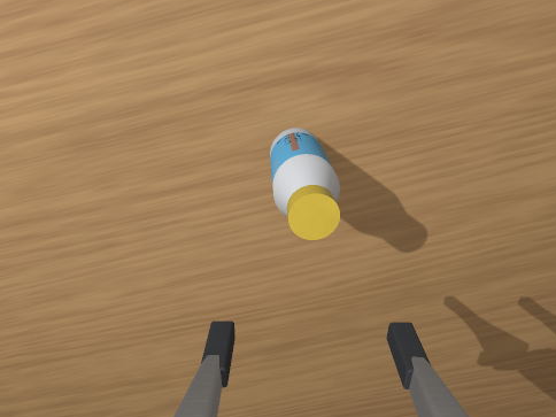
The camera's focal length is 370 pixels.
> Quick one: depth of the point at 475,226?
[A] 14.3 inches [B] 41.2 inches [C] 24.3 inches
[A]
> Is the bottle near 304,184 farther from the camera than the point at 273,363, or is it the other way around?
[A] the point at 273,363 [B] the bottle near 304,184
[A]
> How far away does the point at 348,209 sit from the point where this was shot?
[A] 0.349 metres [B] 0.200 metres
[A]
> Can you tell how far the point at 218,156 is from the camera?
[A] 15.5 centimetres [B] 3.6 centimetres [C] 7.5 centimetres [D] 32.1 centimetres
[D]
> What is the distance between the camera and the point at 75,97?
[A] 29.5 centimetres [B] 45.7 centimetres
[A]
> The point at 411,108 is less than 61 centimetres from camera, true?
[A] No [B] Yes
[B]
